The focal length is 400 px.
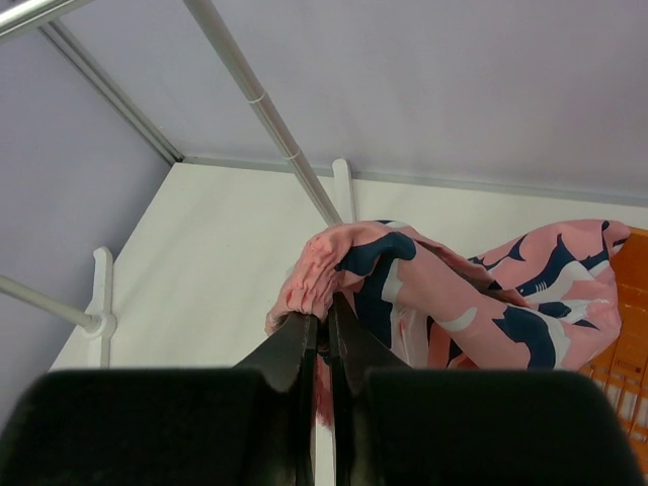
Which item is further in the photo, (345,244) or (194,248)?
(194,248)

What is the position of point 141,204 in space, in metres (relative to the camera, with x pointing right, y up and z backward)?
(-0.445, 0.103, -0.940)

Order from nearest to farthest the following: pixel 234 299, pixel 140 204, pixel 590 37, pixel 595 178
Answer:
pixel 590 37, pixel 595 178, pixel 234 299, pixel 140 204

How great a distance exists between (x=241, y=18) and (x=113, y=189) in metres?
0.509

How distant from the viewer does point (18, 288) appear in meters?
0.610

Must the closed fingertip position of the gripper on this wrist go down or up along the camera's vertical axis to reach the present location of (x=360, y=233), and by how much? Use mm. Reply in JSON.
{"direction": "up", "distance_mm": 24}

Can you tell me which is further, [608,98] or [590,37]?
[608,98]

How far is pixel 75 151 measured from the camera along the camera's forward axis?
78.0cm

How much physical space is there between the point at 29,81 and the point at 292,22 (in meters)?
0.502

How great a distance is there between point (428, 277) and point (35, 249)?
842 mm

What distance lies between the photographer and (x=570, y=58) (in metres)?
0.450

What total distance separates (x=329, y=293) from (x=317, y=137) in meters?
0.648

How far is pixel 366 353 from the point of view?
8.6 centimetres

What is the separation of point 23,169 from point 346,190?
0.582 m

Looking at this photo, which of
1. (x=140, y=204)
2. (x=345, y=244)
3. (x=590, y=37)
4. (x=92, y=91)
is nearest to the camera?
(x=345, y=244)

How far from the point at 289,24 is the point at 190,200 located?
470mm

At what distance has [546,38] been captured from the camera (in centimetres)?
44.0

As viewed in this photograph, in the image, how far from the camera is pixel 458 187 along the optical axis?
69.3cm

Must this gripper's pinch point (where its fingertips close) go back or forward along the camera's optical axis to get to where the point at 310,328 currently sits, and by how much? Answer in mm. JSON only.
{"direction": "back", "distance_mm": 45}

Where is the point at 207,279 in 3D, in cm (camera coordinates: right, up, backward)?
(-23.1, -6.2, -75.6)

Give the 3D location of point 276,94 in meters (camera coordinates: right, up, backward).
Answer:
(-0.087, 0.259, -0.670)

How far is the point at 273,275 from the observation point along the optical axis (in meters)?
0.713

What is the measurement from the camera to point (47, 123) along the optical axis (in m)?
0.724

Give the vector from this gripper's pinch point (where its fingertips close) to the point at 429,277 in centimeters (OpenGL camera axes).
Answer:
(4.0, 0.8, -0.2)

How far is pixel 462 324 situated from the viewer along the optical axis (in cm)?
16.3

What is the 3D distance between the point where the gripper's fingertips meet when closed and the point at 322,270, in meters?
0.027

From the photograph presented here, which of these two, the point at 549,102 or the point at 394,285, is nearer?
the point at 394,285
